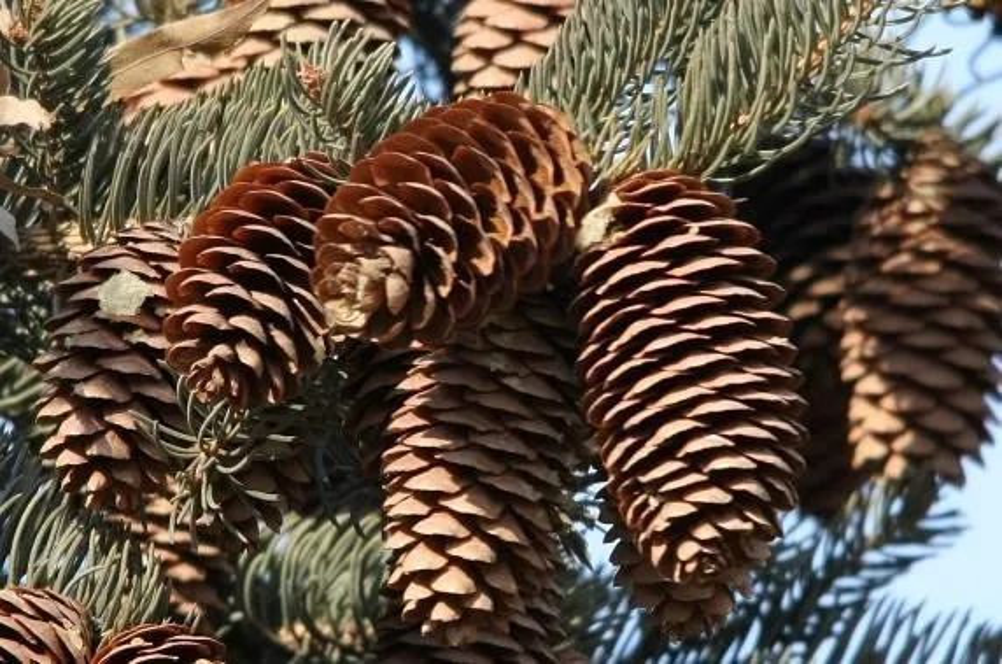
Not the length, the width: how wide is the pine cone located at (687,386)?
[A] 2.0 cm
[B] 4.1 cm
B
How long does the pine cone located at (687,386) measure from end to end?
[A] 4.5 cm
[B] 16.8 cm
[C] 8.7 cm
C
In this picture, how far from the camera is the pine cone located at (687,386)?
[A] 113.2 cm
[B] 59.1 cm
B
